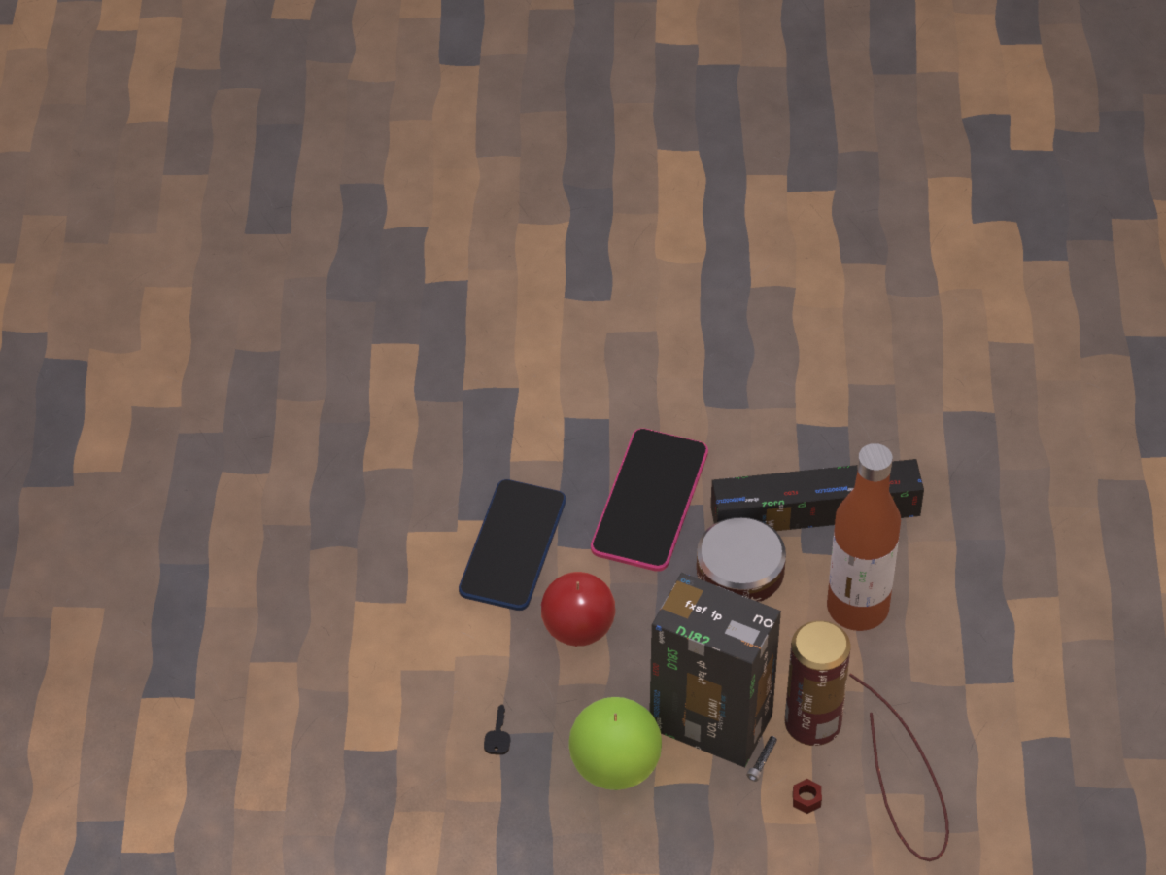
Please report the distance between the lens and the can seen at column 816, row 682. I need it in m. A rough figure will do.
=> 2.7 metres
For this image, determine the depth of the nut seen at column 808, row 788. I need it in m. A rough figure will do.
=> 2.7 metres
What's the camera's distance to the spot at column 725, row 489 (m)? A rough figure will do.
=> 2.9 metres
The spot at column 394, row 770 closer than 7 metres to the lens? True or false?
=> true
